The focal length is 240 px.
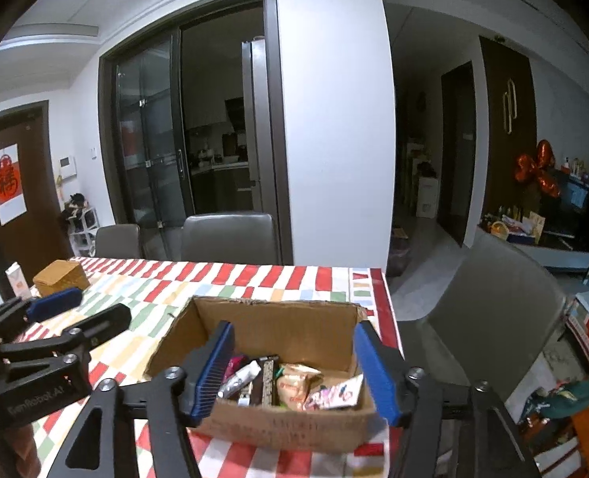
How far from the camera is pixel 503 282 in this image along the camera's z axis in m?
0.438

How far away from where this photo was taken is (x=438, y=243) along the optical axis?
2.417m

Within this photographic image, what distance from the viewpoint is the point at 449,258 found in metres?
2.103

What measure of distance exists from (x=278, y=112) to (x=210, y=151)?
9.090 ft

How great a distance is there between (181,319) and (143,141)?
1.818m

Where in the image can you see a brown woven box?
(61, 277)

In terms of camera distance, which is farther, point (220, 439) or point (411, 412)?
point (220, 439)

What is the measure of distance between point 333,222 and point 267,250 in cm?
70.3

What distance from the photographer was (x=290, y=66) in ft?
3.560

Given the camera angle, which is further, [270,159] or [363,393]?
[270,159]

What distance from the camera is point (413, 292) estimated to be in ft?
5.483

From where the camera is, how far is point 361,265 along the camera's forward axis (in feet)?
4.893

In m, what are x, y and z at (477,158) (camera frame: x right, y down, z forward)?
(1.828, -0.859, 1.856)

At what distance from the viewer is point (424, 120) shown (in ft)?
10.139

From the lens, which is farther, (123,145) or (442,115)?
(442,115)

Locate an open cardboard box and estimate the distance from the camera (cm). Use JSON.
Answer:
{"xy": [290, 426], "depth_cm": 17.4}

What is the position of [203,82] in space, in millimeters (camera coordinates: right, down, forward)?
(-1381, -2450, 3030)

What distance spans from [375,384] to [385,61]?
142.9cm

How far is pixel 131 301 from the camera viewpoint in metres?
0.547
